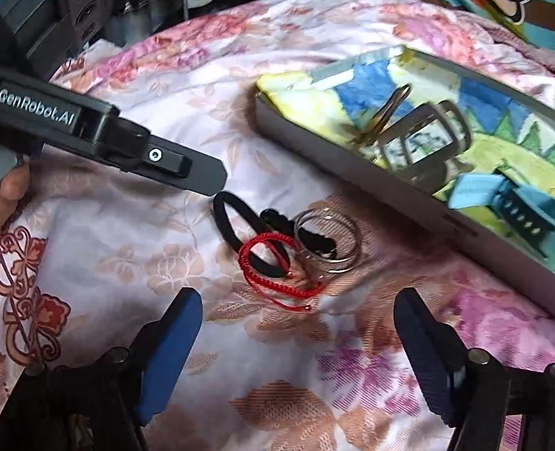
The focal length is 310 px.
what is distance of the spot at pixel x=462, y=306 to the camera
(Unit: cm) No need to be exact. 13 cm
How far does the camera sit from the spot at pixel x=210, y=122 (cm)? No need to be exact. 25 cm
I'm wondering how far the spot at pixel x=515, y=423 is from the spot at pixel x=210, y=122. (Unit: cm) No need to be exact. 29 cm
